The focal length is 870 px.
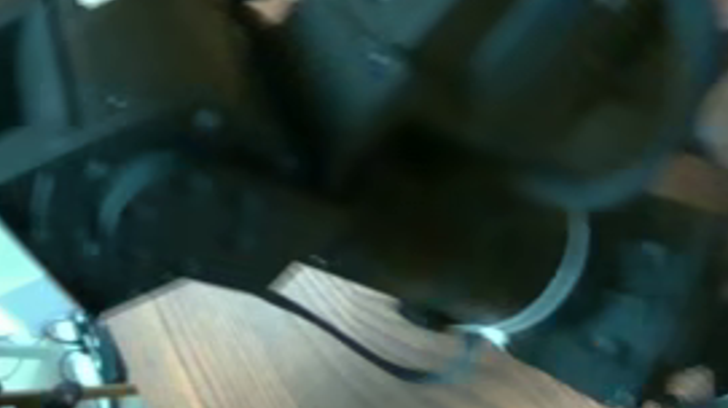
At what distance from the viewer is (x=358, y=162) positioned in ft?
0.69

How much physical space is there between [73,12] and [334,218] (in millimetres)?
77

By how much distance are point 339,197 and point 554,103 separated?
54 millimetres

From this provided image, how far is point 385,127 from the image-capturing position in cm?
20.5

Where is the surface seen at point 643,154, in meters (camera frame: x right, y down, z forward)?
(0.067, -0.012, 0.232)

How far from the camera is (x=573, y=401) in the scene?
41.2cm

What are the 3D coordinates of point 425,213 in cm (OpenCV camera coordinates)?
(1.5, 0.3, 23.9)

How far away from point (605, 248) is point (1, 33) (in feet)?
0.62

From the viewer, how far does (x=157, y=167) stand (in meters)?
0.18

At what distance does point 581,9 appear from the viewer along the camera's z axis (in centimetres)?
20.3

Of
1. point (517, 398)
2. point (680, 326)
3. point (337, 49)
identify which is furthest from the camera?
point (517, 398)

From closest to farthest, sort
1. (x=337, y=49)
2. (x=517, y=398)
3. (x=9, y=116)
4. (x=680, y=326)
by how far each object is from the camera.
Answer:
(x=9, y=116) < (x=337, y=49) < (x=680, y=326) < (x=517, y=398)

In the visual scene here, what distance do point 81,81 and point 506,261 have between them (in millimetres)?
136

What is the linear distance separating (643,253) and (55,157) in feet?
0.61

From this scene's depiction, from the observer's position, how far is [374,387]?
0.51m

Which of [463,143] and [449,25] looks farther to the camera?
[463,143]

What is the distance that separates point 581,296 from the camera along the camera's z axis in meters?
0.28

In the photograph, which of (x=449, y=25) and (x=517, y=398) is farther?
(x=517, y=398)

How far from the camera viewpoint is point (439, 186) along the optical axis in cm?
24.0

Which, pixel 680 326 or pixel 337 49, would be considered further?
pixel 680 326

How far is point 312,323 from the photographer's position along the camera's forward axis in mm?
553

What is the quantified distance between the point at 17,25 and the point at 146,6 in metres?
0.03

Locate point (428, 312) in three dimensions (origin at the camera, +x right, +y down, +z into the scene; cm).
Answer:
(1.9, 3.4, 28.0)
